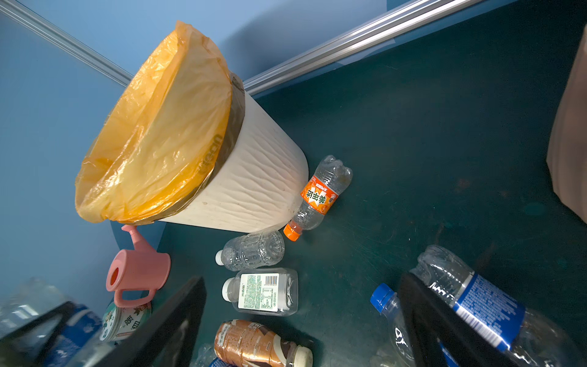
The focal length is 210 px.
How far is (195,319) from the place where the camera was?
9.1 cm

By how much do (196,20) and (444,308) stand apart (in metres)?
0.606

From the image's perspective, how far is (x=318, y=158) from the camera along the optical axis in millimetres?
446

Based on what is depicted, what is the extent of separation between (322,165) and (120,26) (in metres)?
0.606

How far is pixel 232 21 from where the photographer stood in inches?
18.13

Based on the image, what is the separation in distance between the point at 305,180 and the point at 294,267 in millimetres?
157

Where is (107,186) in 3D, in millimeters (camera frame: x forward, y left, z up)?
(202, 184, -17)

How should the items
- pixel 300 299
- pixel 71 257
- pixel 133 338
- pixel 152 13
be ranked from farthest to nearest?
pixel 71 257 → pixel 152 13 → pixel 300 299 → pixel 133 338

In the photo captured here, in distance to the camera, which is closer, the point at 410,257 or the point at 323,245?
the point at 410,257

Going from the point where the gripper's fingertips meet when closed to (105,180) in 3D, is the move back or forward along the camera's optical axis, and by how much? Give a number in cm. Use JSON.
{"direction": "forward", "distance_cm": 10.4}

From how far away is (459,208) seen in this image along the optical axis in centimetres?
27.9

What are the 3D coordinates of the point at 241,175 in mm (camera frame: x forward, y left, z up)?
(290, 75, -9)

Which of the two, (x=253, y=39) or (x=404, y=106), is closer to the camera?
(x=404, y=106)

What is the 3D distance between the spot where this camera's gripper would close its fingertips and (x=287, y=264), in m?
0.326

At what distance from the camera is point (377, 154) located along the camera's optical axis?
37.3cm

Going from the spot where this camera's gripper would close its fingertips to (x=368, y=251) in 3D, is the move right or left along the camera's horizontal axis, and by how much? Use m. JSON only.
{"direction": "right", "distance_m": 0.117}

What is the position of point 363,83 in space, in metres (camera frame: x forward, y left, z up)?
(0.450, -0.150, 0.172)

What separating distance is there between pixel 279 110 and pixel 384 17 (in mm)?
313

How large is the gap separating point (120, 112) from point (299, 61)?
363 mm

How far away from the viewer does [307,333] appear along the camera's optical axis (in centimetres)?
33.1

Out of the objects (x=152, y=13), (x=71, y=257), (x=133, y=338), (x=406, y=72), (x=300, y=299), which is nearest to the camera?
(x=133, y=338)

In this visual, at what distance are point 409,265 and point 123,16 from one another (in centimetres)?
76.3

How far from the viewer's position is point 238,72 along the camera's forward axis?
1.946ft

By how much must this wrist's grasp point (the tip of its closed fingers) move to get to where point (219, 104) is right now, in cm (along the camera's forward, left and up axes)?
(15.7, 9.1, 12.2)

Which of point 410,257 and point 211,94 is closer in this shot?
point 211,94

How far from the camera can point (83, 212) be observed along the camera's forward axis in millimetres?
224

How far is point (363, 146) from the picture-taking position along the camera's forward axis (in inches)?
15.56
